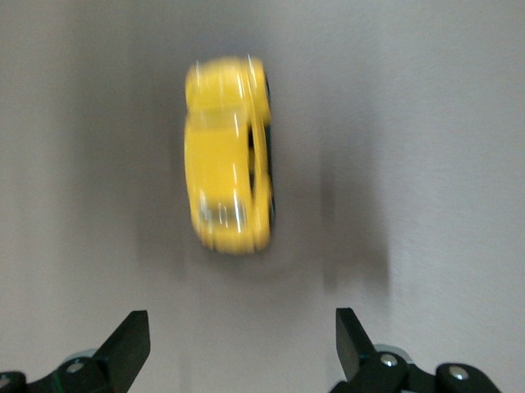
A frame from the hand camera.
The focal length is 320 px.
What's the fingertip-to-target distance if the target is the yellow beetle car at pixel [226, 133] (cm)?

9.2 cm

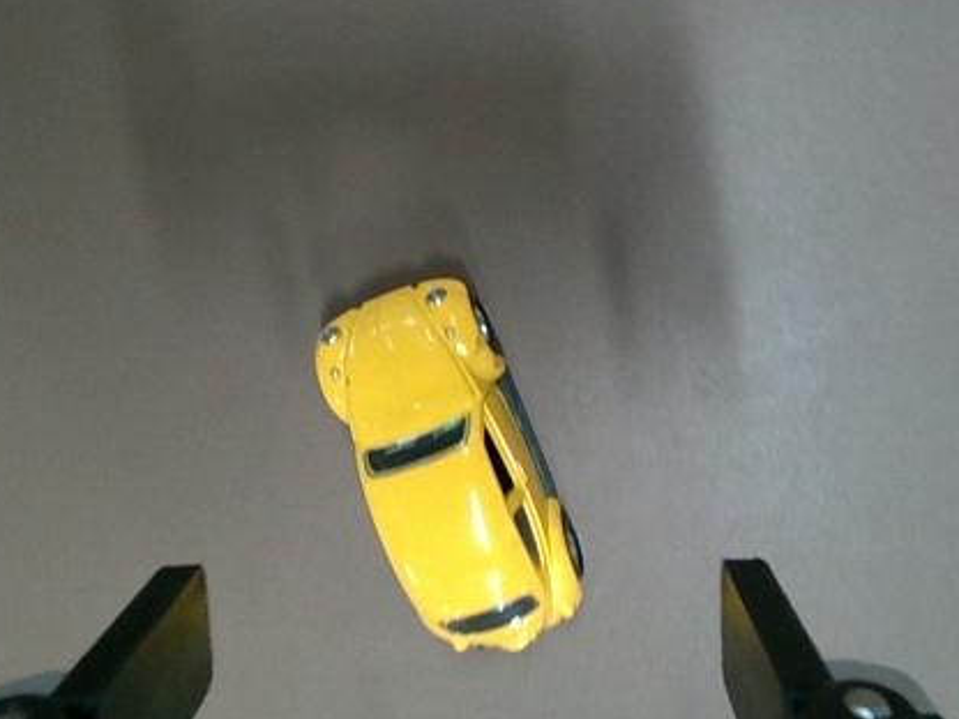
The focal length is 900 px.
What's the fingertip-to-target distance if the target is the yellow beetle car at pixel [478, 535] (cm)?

5.9 cm

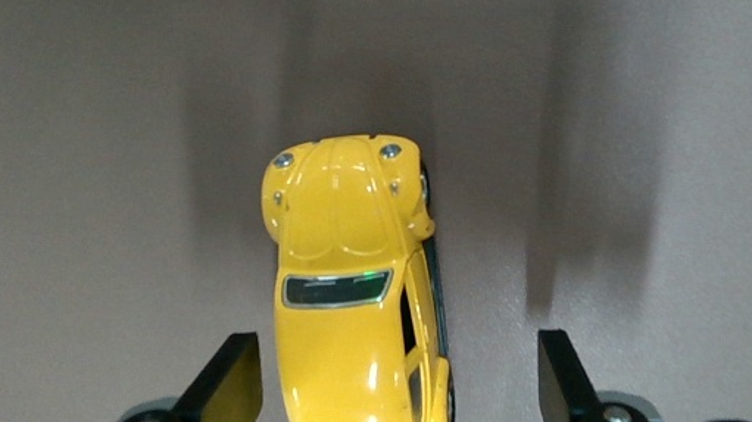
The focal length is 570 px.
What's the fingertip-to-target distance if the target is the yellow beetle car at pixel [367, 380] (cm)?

2.6 cm

